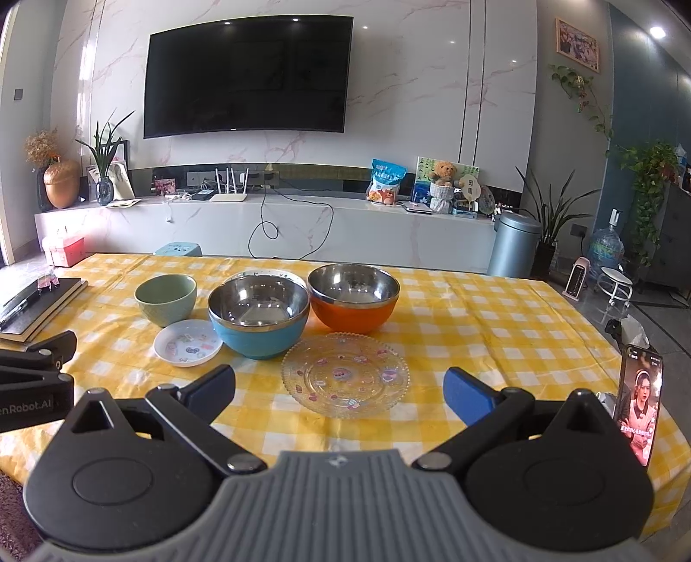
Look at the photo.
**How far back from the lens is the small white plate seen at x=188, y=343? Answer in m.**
0.402

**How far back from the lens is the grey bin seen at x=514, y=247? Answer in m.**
1.493

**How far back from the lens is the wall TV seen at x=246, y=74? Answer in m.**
1.416

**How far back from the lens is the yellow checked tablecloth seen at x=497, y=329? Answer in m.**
0.492

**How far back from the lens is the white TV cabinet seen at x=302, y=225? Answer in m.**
1.655

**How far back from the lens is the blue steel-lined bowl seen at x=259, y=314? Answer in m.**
0.413

